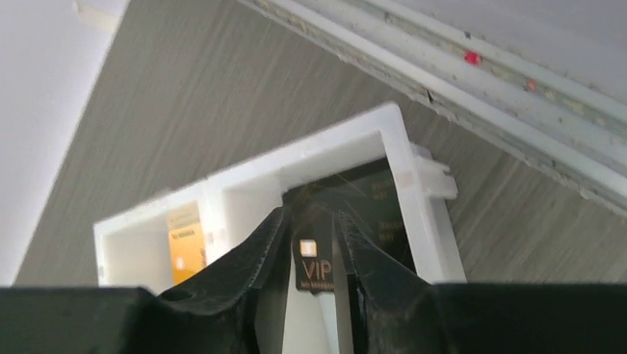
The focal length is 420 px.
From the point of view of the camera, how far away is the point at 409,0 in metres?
0.31

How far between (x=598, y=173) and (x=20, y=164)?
21.60 inches

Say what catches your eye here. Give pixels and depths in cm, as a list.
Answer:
- black VIP card (314, 263): 25.1 cm

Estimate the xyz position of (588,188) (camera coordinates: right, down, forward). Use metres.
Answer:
(0.149, 0.006, 0.223)

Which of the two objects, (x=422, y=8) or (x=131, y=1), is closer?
(x=422, y=8)

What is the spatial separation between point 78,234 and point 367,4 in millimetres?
384

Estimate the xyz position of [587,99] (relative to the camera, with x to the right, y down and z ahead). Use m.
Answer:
(0.163, -0.046, 0.245)

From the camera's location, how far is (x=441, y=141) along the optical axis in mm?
251

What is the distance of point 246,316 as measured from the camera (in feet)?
0.22

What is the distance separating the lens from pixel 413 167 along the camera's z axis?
0.590ft

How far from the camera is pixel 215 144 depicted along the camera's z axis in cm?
35.3

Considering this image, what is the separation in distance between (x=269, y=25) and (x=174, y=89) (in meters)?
0.12

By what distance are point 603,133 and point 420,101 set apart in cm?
10.6

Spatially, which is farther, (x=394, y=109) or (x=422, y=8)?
(x=422, y=8)

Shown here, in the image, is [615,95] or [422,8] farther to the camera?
[422,8]

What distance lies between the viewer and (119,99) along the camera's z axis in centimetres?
43.2

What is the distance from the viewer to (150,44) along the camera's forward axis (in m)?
0.41

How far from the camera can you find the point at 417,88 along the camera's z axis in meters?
0.28
